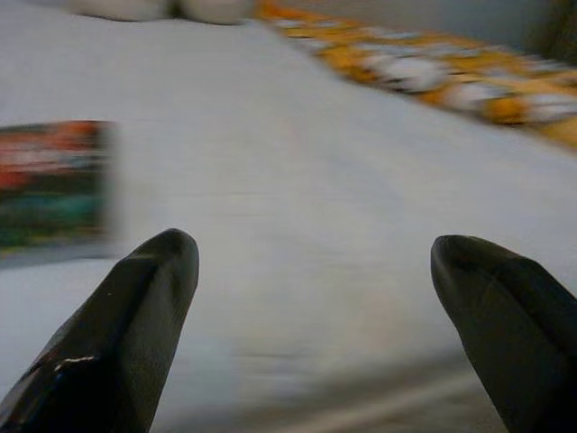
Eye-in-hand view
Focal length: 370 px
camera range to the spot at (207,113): 0.507 m
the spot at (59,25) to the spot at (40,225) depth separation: 0.566 m
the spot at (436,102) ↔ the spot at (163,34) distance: 0.647 m
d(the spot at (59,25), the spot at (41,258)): 0.826 m
